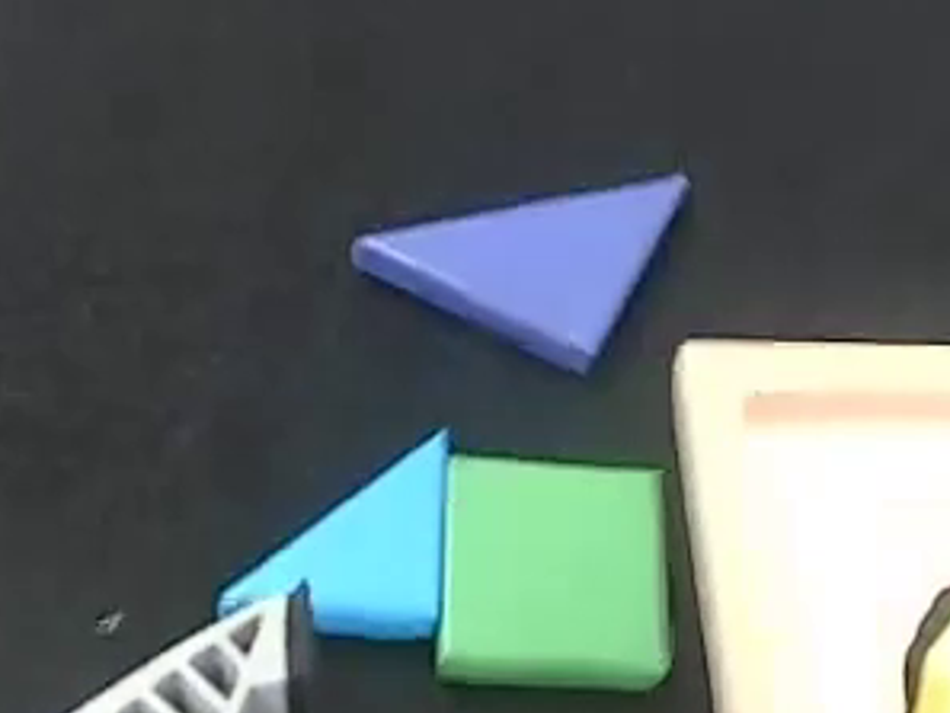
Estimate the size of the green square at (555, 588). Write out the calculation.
True size: about 3.6 cm
Endpoints: (551, 686), (561, 466)
Size in pixels = sqrt((561 - 551)^2 + (686 - 466)^2) = 220 px
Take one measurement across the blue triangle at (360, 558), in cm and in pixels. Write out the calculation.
True size: about 2.4 cm
Endpoints: (326, 513), (420, 639)
Size in pixels = sqrt((420 - 326)^2 + (639 - 513)^2) = 157 px
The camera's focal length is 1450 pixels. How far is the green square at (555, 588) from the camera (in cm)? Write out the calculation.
Depth = focal length * true size / size in pixels = 1450 * 3.6 / 220 = 23.7 cm
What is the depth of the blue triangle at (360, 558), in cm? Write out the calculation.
Depth = focal length * true size / size in pixels = 1450 * 2.4 / 157 = 22.2 cm
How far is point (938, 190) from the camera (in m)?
0.284
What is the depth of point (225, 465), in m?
0.242
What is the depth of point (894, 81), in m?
0.297
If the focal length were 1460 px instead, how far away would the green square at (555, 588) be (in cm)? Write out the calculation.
Depth = focal length * true size / size in pixels = 1460 * 3.6 / 220 = 23.9 cm
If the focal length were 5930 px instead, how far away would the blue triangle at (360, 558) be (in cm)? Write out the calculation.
Depth = focal length * true size / size in pixels = 5930 * 2.4 / 157 = 90.6 cm
